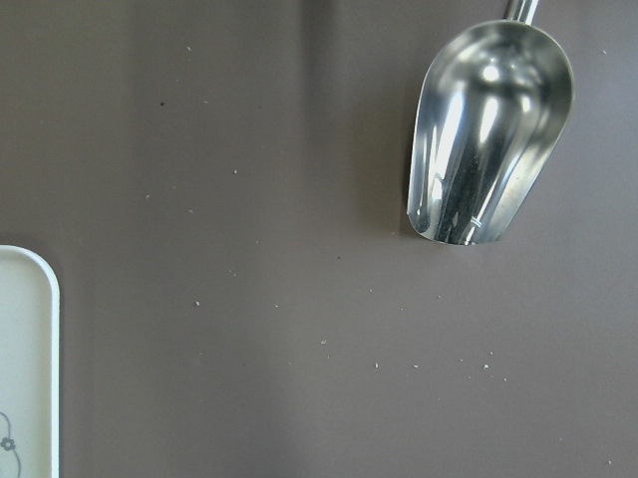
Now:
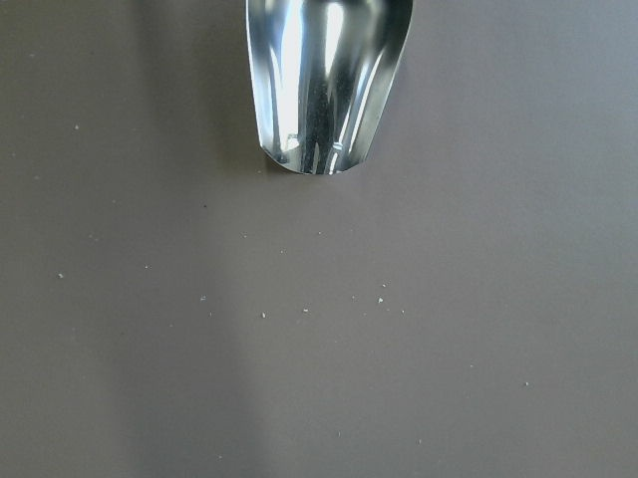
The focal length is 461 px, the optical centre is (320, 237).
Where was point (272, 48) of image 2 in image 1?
[435, 125]
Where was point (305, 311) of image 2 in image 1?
[415, 366]
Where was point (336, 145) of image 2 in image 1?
[474, 221]
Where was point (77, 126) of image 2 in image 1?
[235, 171]
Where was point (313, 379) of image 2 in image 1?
[413, 432]
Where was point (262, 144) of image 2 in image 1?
[409, 212]
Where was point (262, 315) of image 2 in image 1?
[375, 365]
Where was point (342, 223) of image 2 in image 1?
[461, 290]
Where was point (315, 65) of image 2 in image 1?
[467, 147]
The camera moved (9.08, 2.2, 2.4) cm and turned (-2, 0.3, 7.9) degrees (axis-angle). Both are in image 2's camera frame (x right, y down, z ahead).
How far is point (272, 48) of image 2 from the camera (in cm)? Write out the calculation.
Same point in image 1: (435, 125)
Lens distortion: small
With the camera's turn undone = (435, 125) rotated by (2, -0.3, -7.9) degrees = (416, 93)
Parallax in x = 416 - 272 = 144 px
Pixels from centre = 416 - 320 = 96 px
Depth = (focal length * move right - pixels from centre * move ahead) / parallax = (461 * 9.08 - 96 * 2.4) / 144 = (4185.88 - 230.4) / 144 = 3955.48 / 144 = 27.5 cm
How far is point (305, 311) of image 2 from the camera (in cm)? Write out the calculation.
Same point in image 1: (415, 366)
Lens distortion: small
With the camera's turn undone = (415, 366) rotated by (2, -0.3, -7.9) degrees = (427, 335)
Parallax in x = 427 - 305 = 122 px
Pixels from centre = 427 - 320 = 107 px
Depth = (focal length * move right - pixels from centre * move ahead) / parallax = (461 * 9.08 - 107 * 2.4) / 122 = (4185.88 - 256.8) / 122 = 3929.08 / 122 = 32.2 cm
